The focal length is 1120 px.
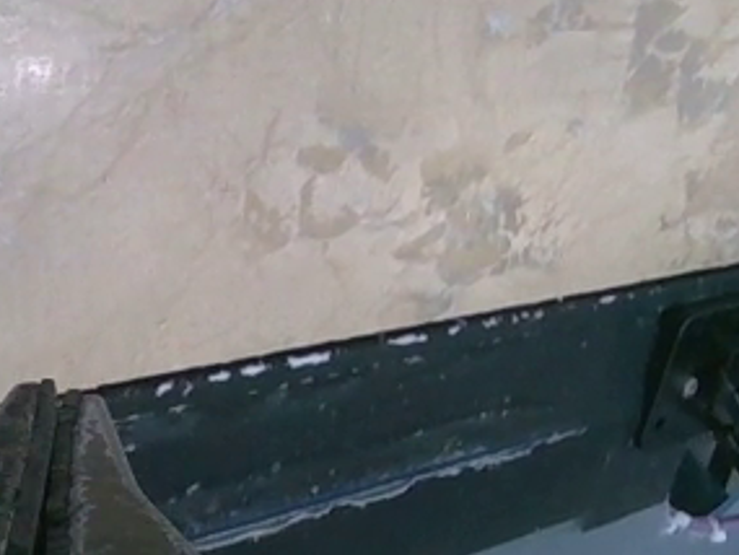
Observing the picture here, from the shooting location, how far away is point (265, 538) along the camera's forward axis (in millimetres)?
391

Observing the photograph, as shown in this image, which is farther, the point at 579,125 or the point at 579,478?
the point at 579,478

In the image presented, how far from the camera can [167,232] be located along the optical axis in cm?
31.3

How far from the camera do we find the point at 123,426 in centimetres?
33.0

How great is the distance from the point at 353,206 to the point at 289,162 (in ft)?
0.114

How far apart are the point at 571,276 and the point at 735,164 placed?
100 millimetres

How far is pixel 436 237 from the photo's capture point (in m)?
0.397

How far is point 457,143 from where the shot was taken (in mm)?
382

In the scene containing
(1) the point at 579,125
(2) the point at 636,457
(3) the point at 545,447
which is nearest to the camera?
(1) the point at 579,125

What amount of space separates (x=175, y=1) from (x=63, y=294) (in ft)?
0.277

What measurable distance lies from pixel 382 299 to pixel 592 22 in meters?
0.119

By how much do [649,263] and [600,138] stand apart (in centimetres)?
8.5

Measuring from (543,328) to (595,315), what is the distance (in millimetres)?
33

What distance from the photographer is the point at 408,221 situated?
15.03 inches

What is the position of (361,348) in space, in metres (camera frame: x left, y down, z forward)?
(0.004, 0.024, 0.392)

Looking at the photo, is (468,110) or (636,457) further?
(636,457)

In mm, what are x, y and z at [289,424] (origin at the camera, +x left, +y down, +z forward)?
(28, 49, 382)

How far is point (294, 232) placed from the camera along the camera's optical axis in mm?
348

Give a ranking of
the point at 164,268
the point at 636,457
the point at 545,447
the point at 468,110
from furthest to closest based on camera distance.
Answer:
the point at 636,457 → the point at 545,447 → the point at 468,110 → the point at 164,268

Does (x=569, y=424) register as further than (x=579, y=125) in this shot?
Yes

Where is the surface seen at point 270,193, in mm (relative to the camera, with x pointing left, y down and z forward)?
(30, -25, 333)

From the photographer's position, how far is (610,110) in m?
0.433

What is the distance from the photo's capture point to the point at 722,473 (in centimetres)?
60.8
